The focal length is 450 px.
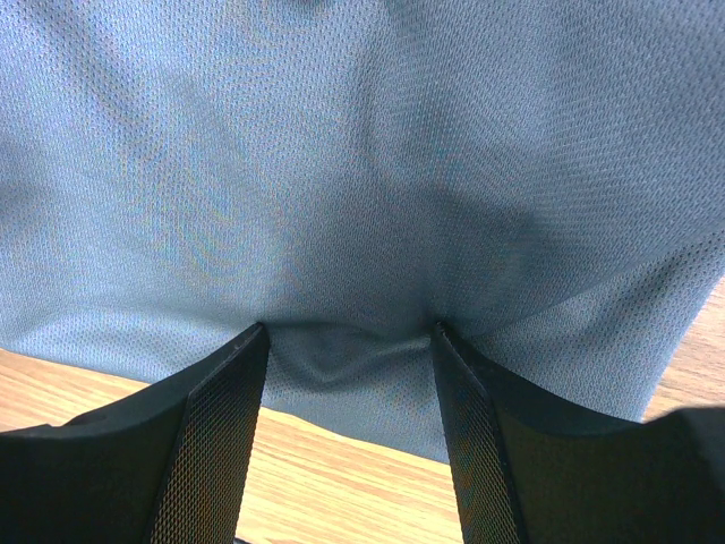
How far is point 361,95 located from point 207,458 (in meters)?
0.088

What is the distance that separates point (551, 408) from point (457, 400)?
0.032 m

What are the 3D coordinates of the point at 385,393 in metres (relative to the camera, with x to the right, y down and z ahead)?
(0.007, 0.040, 0.151)

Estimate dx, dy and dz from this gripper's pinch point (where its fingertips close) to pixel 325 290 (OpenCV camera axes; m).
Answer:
(-0.006, -0.015, -0.013)

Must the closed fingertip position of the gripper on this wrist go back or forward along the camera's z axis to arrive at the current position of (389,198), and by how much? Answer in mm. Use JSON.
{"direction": "back", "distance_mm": 32}

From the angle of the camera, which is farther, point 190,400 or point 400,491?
point 400,491

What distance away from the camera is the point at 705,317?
5.05 inches

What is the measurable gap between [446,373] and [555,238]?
0.045 metres

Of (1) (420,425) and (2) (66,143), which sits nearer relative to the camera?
(2) (66,143)

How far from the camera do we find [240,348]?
11.9 cm

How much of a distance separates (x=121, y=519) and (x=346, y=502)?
7.54 inches

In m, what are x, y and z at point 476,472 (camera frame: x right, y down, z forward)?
(0.022, 0.040, 0.089)

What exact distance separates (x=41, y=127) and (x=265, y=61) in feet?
0.226

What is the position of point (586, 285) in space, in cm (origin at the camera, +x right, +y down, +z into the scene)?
(6.0, 0.3, 12.0)

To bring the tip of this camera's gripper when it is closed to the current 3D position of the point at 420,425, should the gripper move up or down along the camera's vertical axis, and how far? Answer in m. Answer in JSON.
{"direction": "down", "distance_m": 0.033}

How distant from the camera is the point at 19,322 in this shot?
15.3 centimetres

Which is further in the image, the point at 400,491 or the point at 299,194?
the point at 400,491

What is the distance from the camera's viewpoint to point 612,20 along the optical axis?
8.8 centimetres

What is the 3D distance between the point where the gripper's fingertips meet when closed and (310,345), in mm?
13

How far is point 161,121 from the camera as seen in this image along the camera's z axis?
11.7cm

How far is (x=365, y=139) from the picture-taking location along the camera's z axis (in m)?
0.111

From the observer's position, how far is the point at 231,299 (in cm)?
14.6

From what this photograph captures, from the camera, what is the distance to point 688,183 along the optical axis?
0.324ft

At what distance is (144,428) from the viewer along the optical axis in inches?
2.66

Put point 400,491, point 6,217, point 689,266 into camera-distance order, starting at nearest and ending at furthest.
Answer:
point 689,266, point 6,217, point 400,491

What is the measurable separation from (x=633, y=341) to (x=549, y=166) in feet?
0.189

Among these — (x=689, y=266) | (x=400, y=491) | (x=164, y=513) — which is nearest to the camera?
(x=164, y=513)
